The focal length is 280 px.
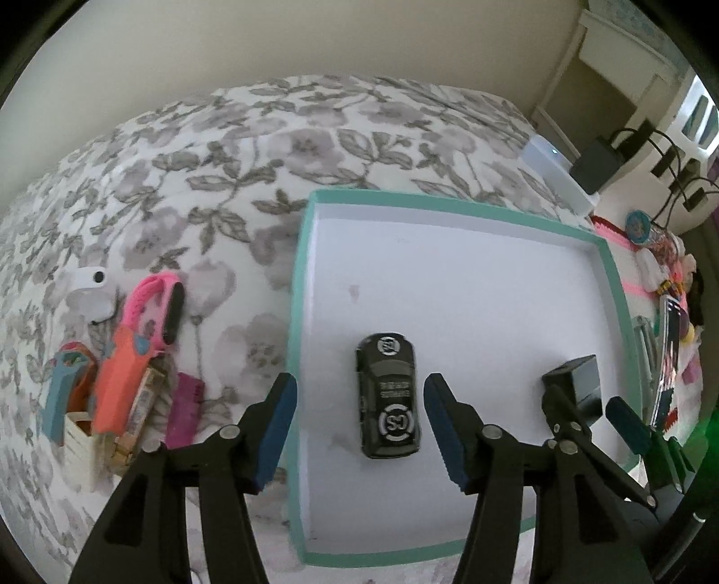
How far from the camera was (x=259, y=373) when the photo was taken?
0.16 metres

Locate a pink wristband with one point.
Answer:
(157, 306)

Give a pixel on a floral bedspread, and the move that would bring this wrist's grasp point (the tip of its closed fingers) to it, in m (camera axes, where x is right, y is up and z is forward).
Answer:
(202, 180), offset (-0.149, 0.158, 0.083)

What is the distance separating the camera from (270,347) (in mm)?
170

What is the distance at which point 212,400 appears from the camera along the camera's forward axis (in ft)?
0.51

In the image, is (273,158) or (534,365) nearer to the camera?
(534,365)

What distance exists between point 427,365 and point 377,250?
0.288ft

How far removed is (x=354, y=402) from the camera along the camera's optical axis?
0.16 metres

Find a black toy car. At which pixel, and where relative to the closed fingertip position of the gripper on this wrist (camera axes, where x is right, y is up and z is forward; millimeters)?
[390,395], offset (16, -10, 4)

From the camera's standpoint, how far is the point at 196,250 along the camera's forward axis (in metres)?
0.19

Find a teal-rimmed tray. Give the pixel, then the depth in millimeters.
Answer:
(450, 209), 192 millimeters

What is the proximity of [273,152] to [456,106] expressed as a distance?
269mm

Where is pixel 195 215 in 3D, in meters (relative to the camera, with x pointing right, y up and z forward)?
(-0.141, 0.081, 0.200)

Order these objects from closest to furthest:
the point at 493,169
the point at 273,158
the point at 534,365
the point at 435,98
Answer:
the point at 534,365
the point at 273,158
the point at 493,169
the point at 435,98

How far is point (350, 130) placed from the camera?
0.24 metres

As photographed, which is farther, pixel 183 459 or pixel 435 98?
pixel 435 98

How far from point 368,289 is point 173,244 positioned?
16.8cm

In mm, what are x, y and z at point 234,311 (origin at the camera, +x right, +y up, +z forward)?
(-85, -2, 176)

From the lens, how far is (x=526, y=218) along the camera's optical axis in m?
0.19

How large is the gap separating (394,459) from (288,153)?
0.877 feet

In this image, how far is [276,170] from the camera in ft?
0.72

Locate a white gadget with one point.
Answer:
[90,292]
